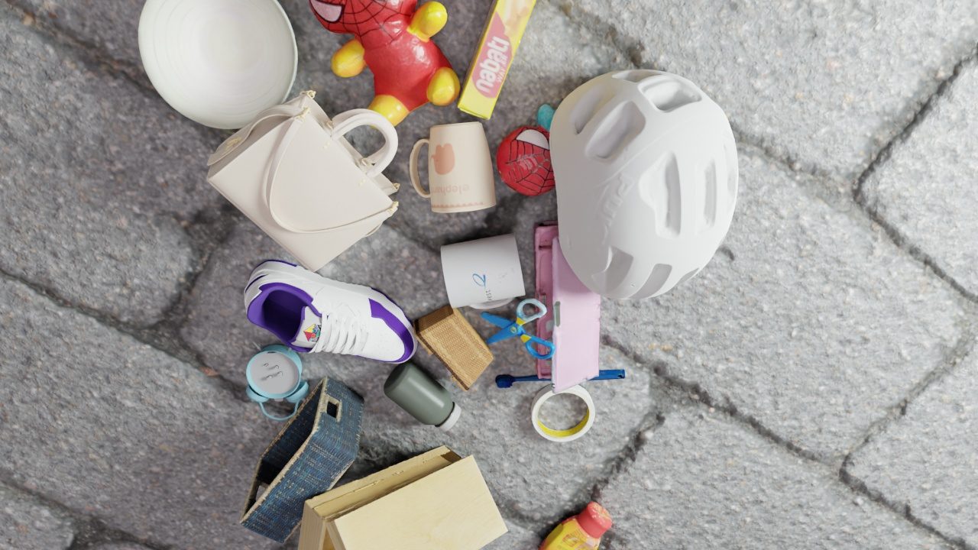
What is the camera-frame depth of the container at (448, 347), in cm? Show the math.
Edges: (420, 317), (477, 378)
Real size across the line of sight ≈ 11.6 cm
Apparent size = sqrt((477 - 420)^2 + (378 - 317)^2) = 83 px
Focal length ≈ 700 px
Depth = focal length * real size / apparent size = 700 * 11.6 / 83 = 97.8 cm
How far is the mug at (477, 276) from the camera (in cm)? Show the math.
Edges: (444, 281), (521, 266)
Real size across the line of sight ≈ 10.4 cm
Apparent size = sqrt((521 - 444)^2 + (281 - 266)^2) = 78 px
Depth = focal length * real size / apparent size = 700 * 10.4 / 78 = 93.3 cm
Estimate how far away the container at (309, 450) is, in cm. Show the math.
Edges: (359, 394), (252, 531)
Real size across the line of sight ≈ 24.2 cm
Apparent size = sqrt((359 - 252)^2 + (531 - 394)^2) = 174 px
Depth = focal length * real size / apparent size = 700 * 24.2 / 174 = 97.4 cm
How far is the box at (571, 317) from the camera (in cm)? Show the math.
Edges: (555, 223), (557, 393)
Real size across the line of sight ≈ 22.9 cm
Apparent size = sqrt((557 - 555)^2 + (393 - 223)^2) = 170 px
Depth = focal length * real size / apparent size = 700 * 22.9 / 170 = 94.3 cm
